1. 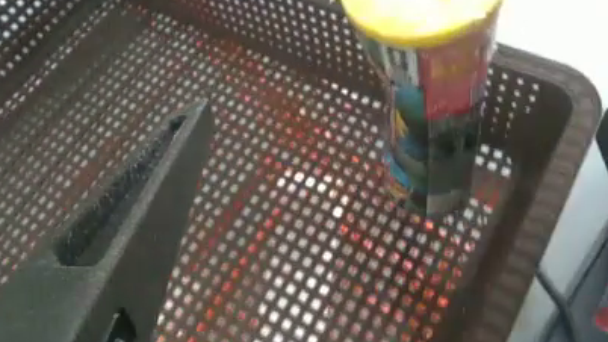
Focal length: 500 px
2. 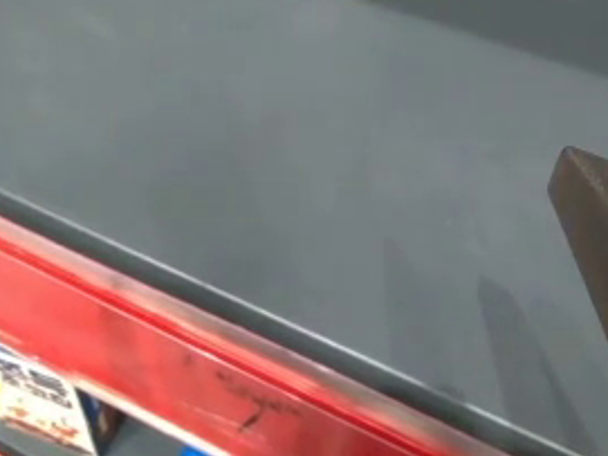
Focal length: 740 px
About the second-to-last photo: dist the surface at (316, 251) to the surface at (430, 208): 3.8 inches
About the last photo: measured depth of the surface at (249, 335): 7.2 inches
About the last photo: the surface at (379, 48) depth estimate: 9.8 inches
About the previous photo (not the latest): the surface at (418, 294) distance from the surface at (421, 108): 6.9 inches
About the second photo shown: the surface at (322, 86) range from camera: 9.3 inches
